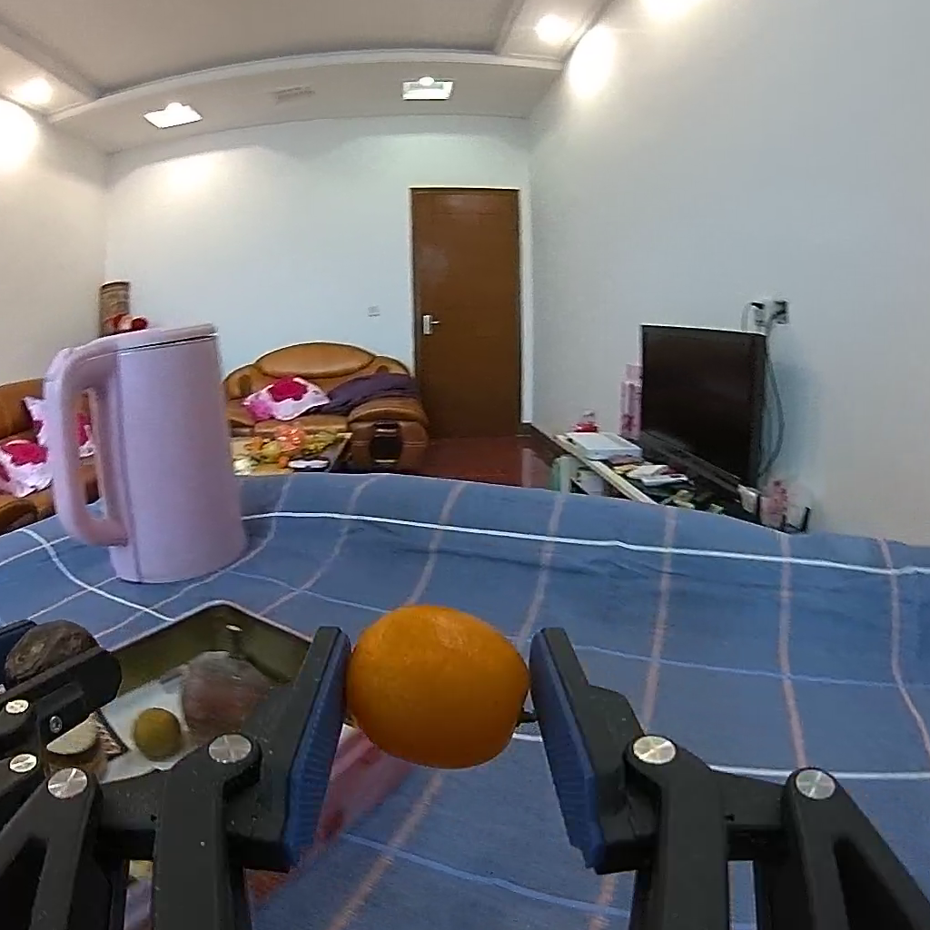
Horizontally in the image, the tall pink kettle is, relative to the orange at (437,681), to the left.
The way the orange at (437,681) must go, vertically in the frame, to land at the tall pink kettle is up.
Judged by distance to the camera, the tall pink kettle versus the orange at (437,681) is farther.
